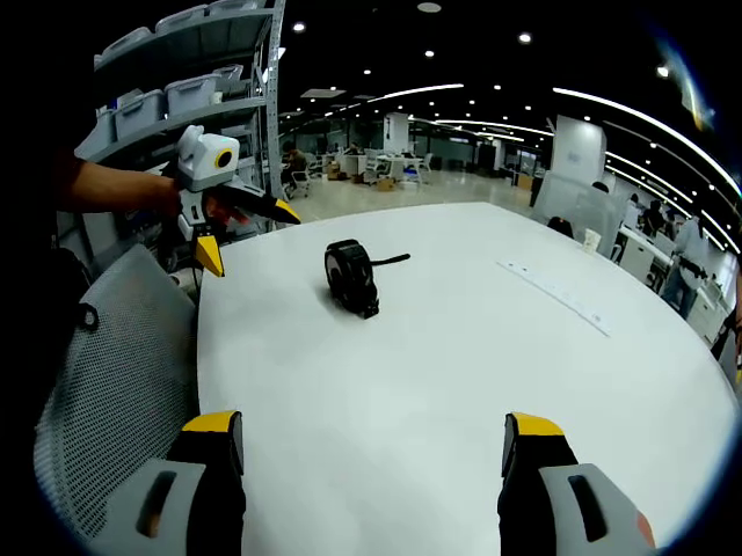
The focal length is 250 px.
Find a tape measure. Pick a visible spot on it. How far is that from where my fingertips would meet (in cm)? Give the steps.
Where the fingertips would meet: pixel (382, 407), depth ≈ 12.5 cm
Tape measure: pixel (350, 275), depth ≈ 31.5 cm
Forward = object depth − fingertip depth = 31.5 − 12.5 = 19.0 cm
Right of the fingertips ≈ -3.6 cm
Down from the fingertips ≈ -8.8 cm
Total distance = √(forward² + right² + down²) = √(19.0² + (-3.6)² + (-8.8)²) = 21.2 cm
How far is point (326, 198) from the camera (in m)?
3.771
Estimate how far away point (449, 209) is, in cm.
81.7
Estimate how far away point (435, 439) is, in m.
0.191
